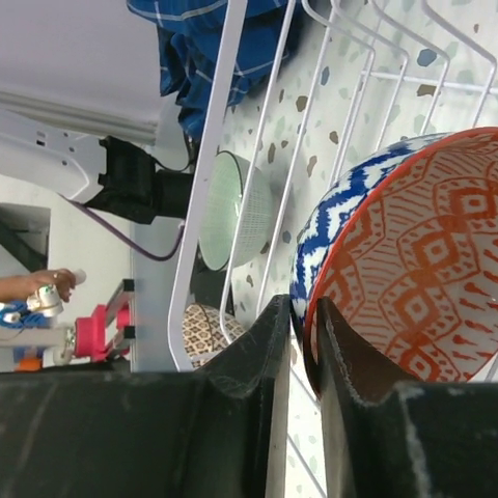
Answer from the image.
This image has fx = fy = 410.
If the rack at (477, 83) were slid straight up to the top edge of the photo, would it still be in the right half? Yes.
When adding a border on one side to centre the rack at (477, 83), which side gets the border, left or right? Right.
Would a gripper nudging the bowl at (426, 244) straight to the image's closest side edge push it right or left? Right.
